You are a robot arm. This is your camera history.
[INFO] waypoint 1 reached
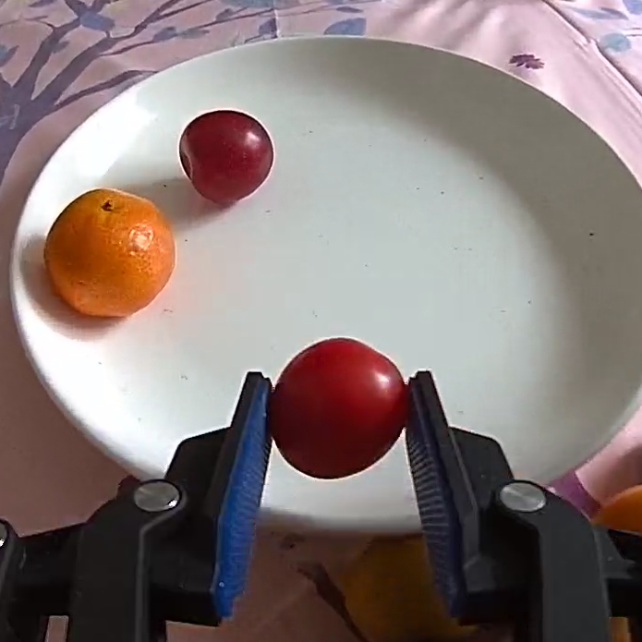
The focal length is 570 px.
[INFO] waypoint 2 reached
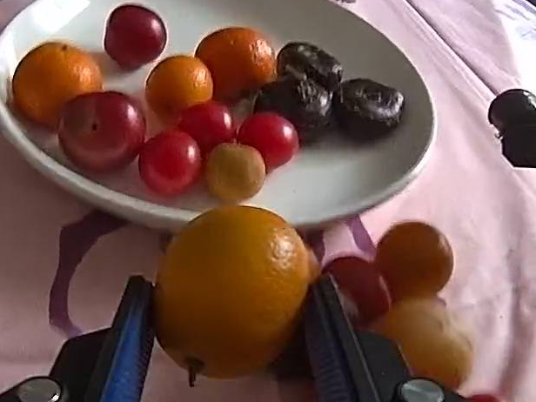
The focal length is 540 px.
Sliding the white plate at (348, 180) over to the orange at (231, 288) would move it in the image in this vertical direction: down.
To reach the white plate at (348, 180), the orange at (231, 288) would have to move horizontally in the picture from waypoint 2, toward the right.
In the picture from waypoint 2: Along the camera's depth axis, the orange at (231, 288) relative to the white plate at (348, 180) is closer.
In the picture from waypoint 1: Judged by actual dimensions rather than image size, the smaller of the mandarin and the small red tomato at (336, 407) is the small red tomato.
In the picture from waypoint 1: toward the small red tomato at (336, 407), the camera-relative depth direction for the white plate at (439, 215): closer
